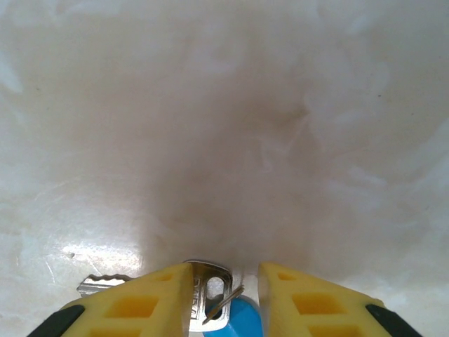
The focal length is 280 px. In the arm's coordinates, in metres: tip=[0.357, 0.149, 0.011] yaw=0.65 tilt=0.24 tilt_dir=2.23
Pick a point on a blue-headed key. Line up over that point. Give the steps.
Blue-headed key: at (246, 319)
Going straight down, the gripper lands at: (226, 270)
Error right in the image ≈ 0.008 m
Error up in the image ≈ -0.020 m
Image right, in the arm's axes = (cos(yaw), sin(yaw)) = (cos(0.65), sin(0.65)) = (0.796, 0.605)
Image up, in the arm's axes = (-sin(yaw), cos(yaw)) = (-0.605, 0.796)
Move = error right · image right + error up · image up = 0.008 · (0.796, 0.605) + (-0.020) · (-0.605, 0.796) = (0.018, -0.011) m
Target = tip + move = (0.357, 0.149) + (0.018, -0.011) = (0.375, 0.138) m
Distance to move = √(0.018² + (-0.011)²) = 0.021 m
Lined up already (within 0.02 m)? 0.021 ≥ 0.02, so no
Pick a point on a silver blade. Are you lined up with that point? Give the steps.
Silver blade: at (98, 284)
Going straight down, the gripper lands at: (226, 270)
Error right in the image ≈ -0.045 m
Error up in the image ≈ -0.005 m
Image right, in the arm's axes = (cos(yaw), sin(yaw)) = (cos(0.65), sin(0.65)) = (0.796, 0.605)
Image up, in the arm's axes = (-sin(yaw), cos(yaw)) = (-0.605, 0.796)
Move = error right · image right + error up · image up = -0.045 · (0.796, 0.605) + (-0.005) · (-0.605, 0.796) = (-0.033, -0.031) m
Target = tip + move = (0.357, 0.149) + (-0.033, -0.031) = (0.324, 0.118) m
Distance to move = √((-0.033)² + (-0.031)²) = 0.045 m
Lined up (within 0.02 m)? 0.045 ≥ 0.02, so no
